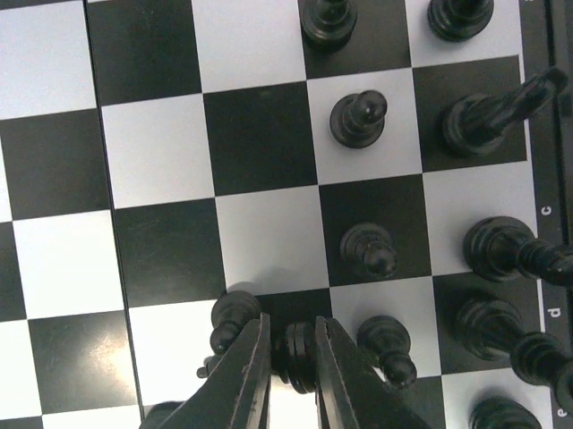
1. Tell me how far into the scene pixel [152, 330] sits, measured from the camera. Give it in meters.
~0.109 meters
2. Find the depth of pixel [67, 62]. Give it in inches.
~4.2 inches
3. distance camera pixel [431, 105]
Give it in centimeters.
~10.4 centimeters
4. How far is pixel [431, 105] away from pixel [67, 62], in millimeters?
~111 millimeters
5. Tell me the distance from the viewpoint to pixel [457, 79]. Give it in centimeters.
~10.3 centimeters
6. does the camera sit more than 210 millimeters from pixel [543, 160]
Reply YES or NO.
NO
